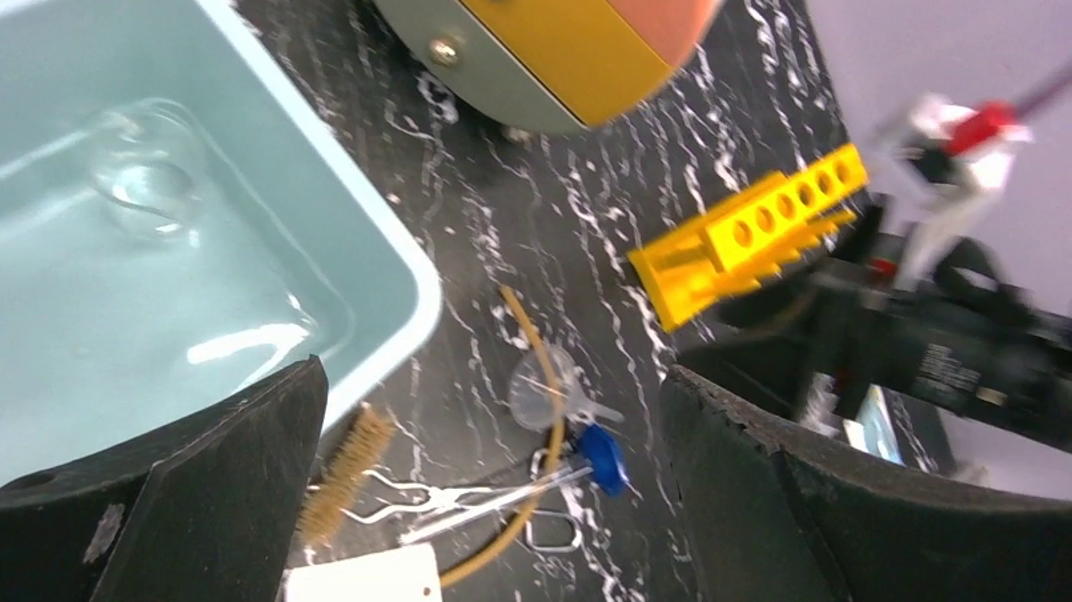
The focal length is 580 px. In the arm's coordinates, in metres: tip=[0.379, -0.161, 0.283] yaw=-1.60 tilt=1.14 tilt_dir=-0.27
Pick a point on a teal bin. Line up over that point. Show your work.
Teal bin: pixel (117, 322)
Going straight down, the gripper lands at: (367, 387)
Gap right in the image ≈ -0.114 m
Gap up in the image ≈ 0.041 m
Image right, in the arm's axes = (cos(yaw), sin(yaw)) = (cos(-1.60), sin(-1.60)) = (-0.029, -1.000)
Image up, in the arm's axes = (-sin(yaw), cos(yaw)) = (1.000, -0.029)
Move = gap right × image right + gap up × image up = -0.114 × (-0.029, -1.000) + 0.041 × (1.000, -0.029) = (0.044, 0.113) m
Goal = tip + move = (0.379, -0.161) + (0.044, 0.113) = (0.423, -0.048) m
Distance to move = √(0.044² + 0.113²) = 0.121 m
Lined up to begin with (within 0.02 m)? 0.121 ≥ 0.02, so no
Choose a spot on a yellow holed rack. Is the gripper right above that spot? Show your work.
Yellow holed rack: pixel (749, 245)
Going straight down, the gripper lands at: (367, 387)
Gap right in the image ≈ 0.317 m
Gap up in the image ≈ 0.122 m
Image right, in the arm's axes = (cos(yaw), sin(yaw)) = (cos(-1.60), sin(-1.60)) = (-0.029, -1.000)
Image up, in the arm's axes = (-sin(yaw), cos(yaw)) = (1.000, -0.029)
Move = gap right × image right + gap up × image up = 0.317 × (-0.029, -1.000) + 0.122 × (1.000, -0.029) = (0.113, -0.321) m
Goal = tip + move = (0.379, -0.161) + (0.113, -0.321) = (0.492, -0.482) m
Distance to move = √(0.113² + (-0.321)²) = 0.340 m
Lined up (within 0.02 m)? 0.340 ≥ 0.02, so no
